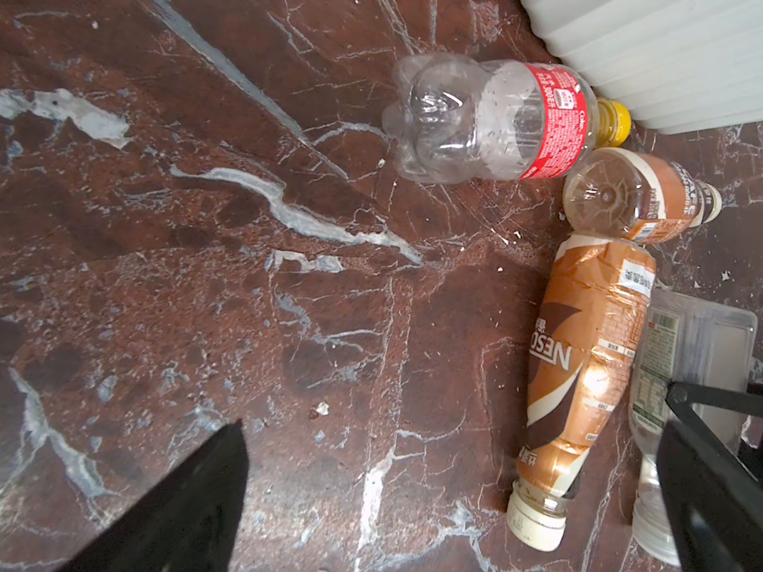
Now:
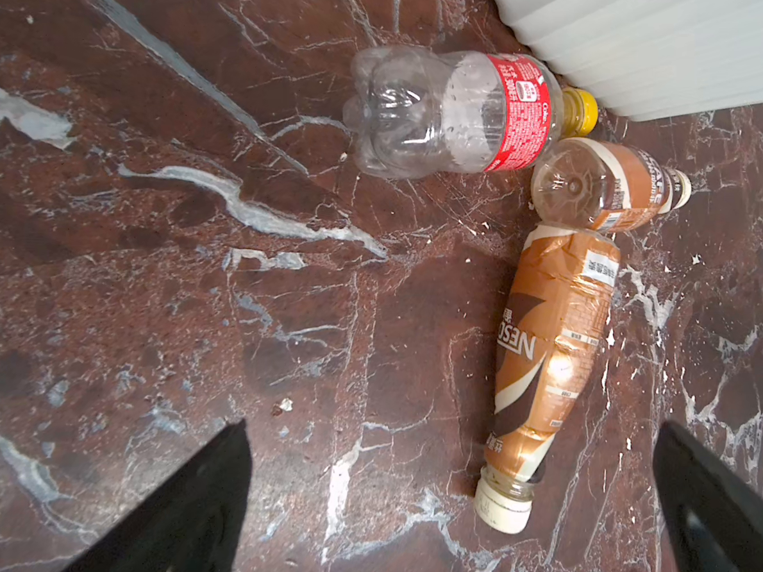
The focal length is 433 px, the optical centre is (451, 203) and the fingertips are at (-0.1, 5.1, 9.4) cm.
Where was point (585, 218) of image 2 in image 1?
[620, 228]
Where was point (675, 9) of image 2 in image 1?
[711, 20]
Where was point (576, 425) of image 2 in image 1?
[608, 442]
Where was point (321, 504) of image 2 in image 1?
[355, 513]
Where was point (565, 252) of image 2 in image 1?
[601, 261]
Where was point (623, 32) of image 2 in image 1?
[657, 43]
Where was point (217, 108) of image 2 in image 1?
[263, 112]
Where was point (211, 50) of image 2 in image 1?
[260, 57]
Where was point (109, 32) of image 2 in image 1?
[166, 38]
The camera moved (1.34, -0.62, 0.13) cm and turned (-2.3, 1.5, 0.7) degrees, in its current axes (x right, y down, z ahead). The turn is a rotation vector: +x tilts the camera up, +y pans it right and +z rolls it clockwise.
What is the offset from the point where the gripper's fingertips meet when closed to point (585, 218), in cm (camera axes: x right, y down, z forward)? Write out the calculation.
In image 1: (620, 228)
Lens distortion: small
Without the rotation = (620, 228) rotated by (2.3, -1.5, -0.7) degrees = (607, 208)
Parallax in x = 607 - 585 = 22 px
Pixels from centre = 607 - 451 = 156 px
Depth = (focal length · move right - pixels from centre · move ahead) / parallax = (433 · 1.34 - 156 · 0.13) / 22 = (580.22 - 20.28) / 22 = 559.94 / 22 = 25.5 cm
Right of the camera = (x - centre x) · depth / focal length = (585 - 451) · 25.5 / 433 = 7.9 cm
Down from the camera = (y - centre y) · depth / focal length = (218 - 203) · 25.5 / 433 = 0.9 cm
From the fingertips = (right, down, depth) - fingertips = (7.9, 0.9, 25.5) - (-0.1, 5.1, 9.4) = (8.0, -4.2, 16.1) cm
Between the fingers? no
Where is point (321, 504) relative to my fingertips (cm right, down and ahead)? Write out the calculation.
In image 1: (355, 513)
Lens distortion: small
Without the rotation = (355, 513) rotated by (2.3, -1.5, -0.7) degrees = (349, 490)
Parallax in x = 349 - 321 = 28 px
Pixels from centre = 349 - 451 = -102 px
Depth = (focal length · move right - pixels from centre · move ahead) / parallax = (433 · 1.34 - (-102) · 0.13) / 28 = (580.22 - (-13.26)) / 28 = 593.48 / 28 = 21.2 cm
Right of the camera ≈ -6.4 cm
Down from the camera ≈ 13.8 cm
From the fingertips = (right, down, depth) - fingertips = (-6.4, 13.8, 21.2) - (-0.1, 5.1, 9.4) = (-6.3, 8.7, 11.8) cm
Between the fingers? no
